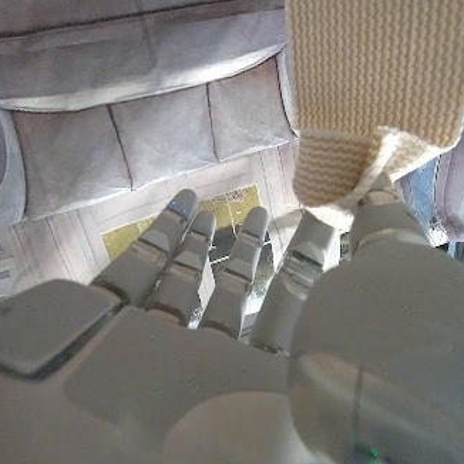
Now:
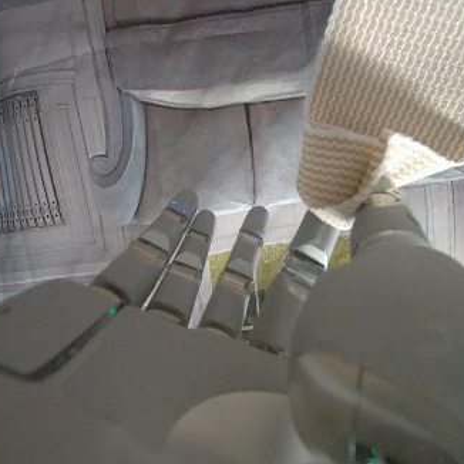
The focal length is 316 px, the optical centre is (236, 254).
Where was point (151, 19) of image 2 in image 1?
[0, 32]
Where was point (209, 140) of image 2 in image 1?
[81, 138]
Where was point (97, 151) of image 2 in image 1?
out of view
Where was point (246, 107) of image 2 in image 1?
[108, 107]
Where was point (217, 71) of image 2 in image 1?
[75, 78]
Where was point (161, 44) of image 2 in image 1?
[15, 56]
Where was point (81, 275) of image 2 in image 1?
out of view
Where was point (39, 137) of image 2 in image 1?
out of view
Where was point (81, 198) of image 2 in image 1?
out of view
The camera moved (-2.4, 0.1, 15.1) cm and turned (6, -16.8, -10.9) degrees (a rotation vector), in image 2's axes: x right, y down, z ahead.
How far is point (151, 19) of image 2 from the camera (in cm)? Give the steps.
Match in image 1: (0, 32)
Lens distortion: small, but non-square pixels can throw off triangulation
Estimated depth ~ 45.6 cm
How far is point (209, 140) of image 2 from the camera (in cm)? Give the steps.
Match in image 1: (81, 138)
Lens distortion: small, but non-square pixels can throw off triangulation
Estimated depth ~ 47.5 cm
